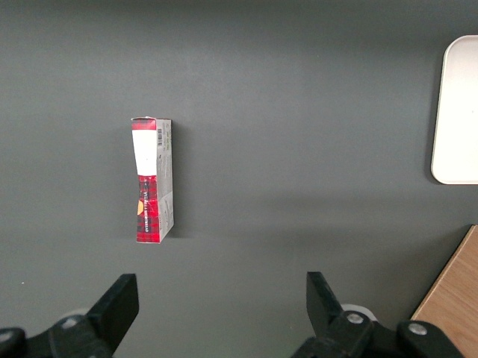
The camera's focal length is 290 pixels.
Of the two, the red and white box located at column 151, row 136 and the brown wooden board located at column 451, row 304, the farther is the brown wooden board.
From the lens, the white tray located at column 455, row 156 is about 22 in away.
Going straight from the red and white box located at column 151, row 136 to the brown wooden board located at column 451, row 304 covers 25 in.
